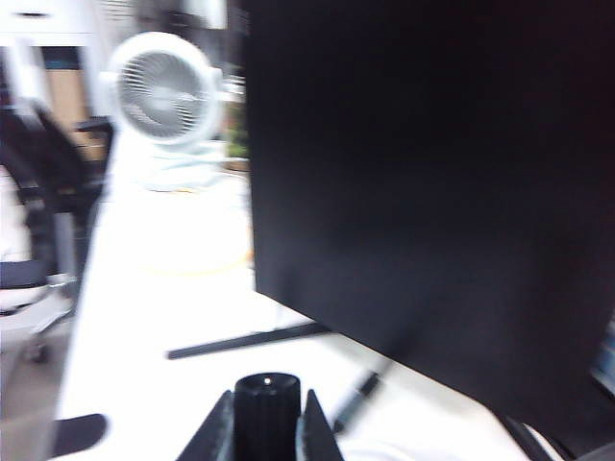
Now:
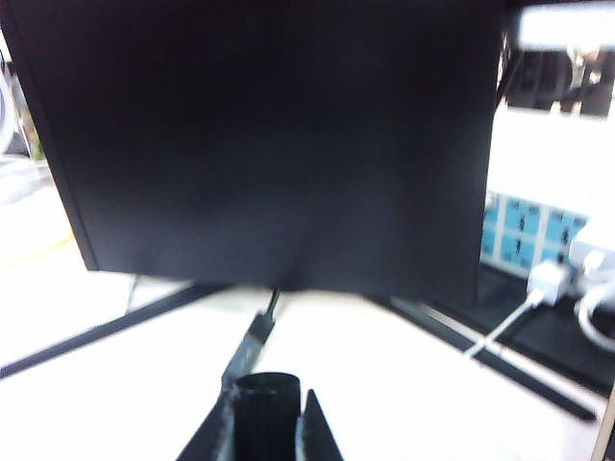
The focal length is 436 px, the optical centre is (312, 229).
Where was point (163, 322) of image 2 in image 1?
[299, 347]
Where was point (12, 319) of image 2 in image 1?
[194, 305]
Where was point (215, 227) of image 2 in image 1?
[358, 297]
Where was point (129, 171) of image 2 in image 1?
[304, 237]
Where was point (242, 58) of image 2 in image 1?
[416, 194]
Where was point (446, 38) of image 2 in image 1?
[601, 240]
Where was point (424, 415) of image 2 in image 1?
out of view
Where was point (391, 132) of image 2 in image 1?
[530, 289]
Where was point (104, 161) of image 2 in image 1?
[288, 224]
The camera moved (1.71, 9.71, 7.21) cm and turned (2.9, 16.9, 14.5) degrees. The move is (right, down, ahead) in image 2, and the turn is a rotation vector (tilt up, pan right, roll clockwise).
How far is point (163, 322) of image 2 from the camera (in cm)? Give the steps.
In image 1: (299, 347)
Lens distortion: small
Corrected for the turn = (299, 347) rotated by (-2.9, -16.9, -14.5) degrees = (201, 393)
Shift in y = 393 − 322 = 71 px
Pixels from centre = 393 − 229 = 164 px
Depth = (focal length × move down − pixels from centre × move ahead) ÷ shift = (436 × 9.71 − 164 × 7.21) ÷ 71 = (4233.56 − 1182.44) ÷ 71 = 3051.12 ÷ 71 = 43.0 cm
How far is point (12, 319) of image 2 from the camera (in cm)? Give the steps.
In image 1: (194, 305)
Lens distortion: small
Corrected for the turn = (194, 305) rotated by (-2.9, -16.9, -14.5) degrees = (69, 388)
Shift in y = 388 − 319 = 69 px
Pixels from centre = 388 − 229 = 159 px
Depth = (focal length × move down − pixels from centre × move ahead) ÷ shift = (436 × 9.71 − 159 × 7.21) ÷ 69 = (4233.56 − 1146.39) ÷ 69 = 3087.17 ÷ 69 = 44.7 cm
